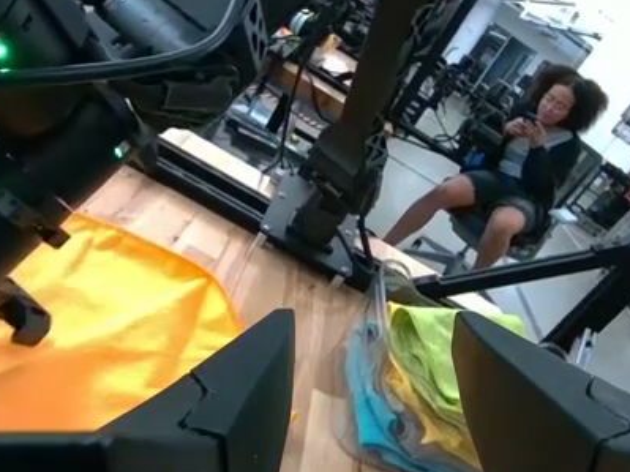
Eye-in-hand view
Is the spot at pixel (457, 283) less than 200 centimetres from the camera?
yes

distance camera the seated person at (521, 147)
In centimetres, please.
244.6

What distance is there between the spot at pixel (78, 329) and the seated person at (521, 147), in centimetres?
242.9

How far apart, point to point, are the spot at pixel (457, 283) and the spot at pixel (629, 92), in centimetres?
481.9

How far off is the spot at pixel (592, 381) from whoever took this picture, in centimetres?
7.0

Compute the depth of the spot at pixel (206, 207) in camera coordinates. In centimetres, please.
61.5

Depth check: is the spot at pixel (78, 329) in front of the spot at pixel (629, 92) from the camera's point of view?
yes

